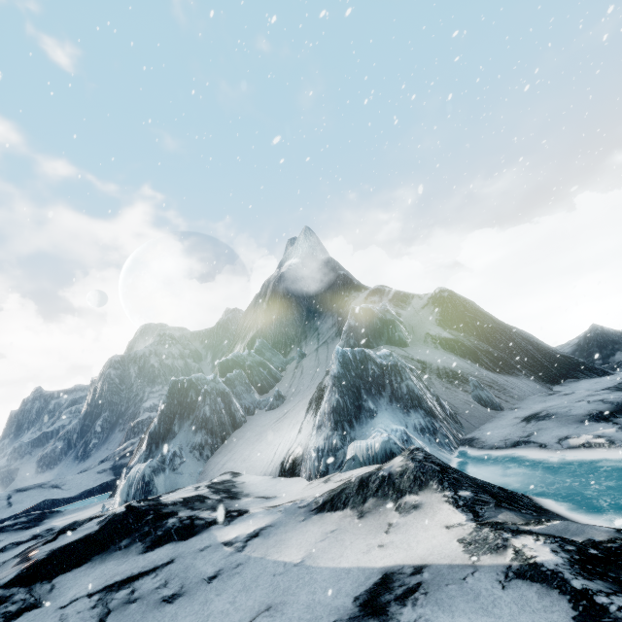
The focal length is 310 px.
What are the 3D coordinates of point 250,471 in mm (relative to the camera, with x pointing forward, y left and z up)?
(16625, 3247, -8598)

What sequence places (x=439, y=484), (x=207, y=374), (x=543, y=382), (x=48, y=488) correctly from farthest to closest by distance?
1. (x=207, y=374)
2. (x=48, y=488)
3. (x=543, y=382)
4. (x=439, y=484)

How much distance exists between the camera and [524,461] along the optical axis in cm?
1023

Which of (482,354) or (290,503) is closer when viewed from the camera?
(290,503)

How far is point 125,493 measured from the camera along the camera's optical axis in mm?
17359

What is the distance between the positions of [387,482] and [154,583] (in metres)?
5.66

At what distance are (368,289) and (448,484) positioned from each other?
33.9m

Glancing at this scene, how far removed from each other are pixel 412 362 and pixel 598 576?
1894cm

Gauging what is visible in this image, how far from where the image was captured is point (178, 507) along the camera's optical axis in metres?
10.7

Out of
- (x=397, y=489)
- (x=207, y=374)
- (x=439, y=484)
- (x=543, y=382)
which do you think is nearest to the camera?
(x=439, y=484)

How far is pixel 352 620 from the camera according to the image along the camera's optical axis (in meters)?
4.05

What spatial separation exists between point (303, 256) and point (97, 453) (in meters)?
47.1

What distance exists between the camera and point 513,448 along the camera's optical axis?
36.9ft

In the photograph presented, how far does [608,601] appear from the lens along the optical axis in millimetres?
2887

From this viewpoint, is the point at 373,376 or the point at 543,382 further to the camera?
the point at 543,382

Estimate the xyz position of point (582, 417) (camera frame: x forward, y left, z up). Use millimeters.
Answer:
(11594, -10126, -3967)

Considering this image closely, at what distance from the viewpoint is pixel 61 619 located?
6.00 metres

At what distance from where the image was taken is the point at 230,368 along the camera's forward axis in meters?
32.0

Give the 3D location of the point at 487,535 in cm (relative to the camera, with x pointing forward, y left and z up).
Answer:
(459, -260, -332)

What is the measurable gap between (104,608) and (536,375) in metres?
25.1

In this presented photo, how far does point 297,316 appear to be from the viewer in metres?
41.0

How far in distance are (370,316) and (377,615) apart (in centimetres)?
2336

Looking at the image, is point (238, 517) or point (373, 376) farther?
point (373, 376)
